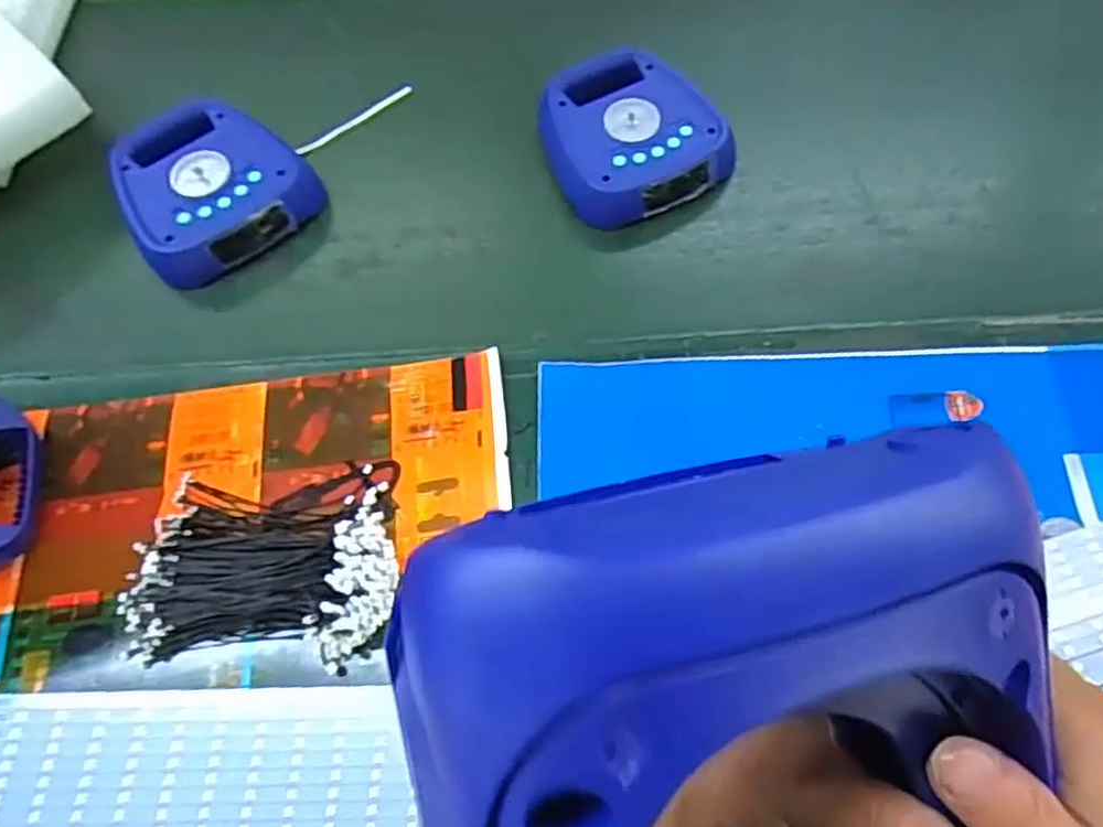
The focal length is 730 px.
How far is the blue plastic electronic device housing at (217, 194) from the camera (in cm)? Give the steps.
Endpoints: (141, 256), (309, 163)
Physical size: about 17.8 cm
Size in pixels = sqrt((309 - 141)^2 + (256 - 163)^2) = 192 px
Depth = focal length * physical size / size in pixels = 730 * 17.8 / 192 = 67.7 cm
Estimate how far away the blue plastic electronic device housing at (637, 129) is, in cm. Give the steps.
Endpoints: (556, 184), (723, 113)
Physical size: about 17.1 cm
Size in pixels = sqrt((723 - 556)^2 + (184 - 113)^2) = 181 px
Depth = focal length * physical size / size in pixels = 730 * 17.1 / 181 = 69.0 cm
